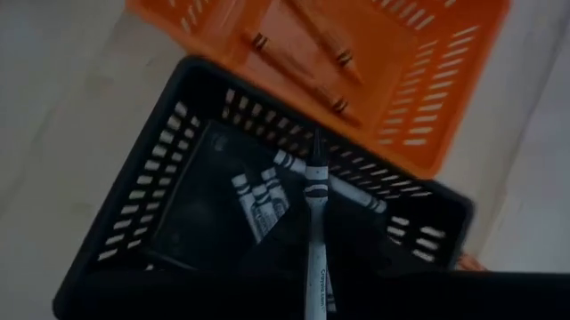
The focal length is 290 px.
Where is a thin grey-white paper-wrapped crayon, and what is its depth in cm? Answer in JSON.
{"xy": [280, 200], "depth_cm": 16.4}
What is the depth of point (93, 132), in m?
0.15
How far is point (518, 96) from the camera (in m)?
0.22
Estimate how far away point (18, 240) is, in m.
0.14
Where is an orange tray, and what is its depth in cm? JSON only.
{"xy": [419, 41], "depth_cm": 19.1}
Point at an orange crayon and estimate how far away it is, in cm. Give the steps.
Pixel: (272, 52)
Endpoints: (246, 30), (360, 122)
Apparent size = sqrt((360 - 246)^2 + (122 - 30)^2) = 146 px
Actual size ≈ 8.7 cm
Distance from the camera = focal length * actual size / apparent size = 290 * 8.7 / 146 = 17.3 cm
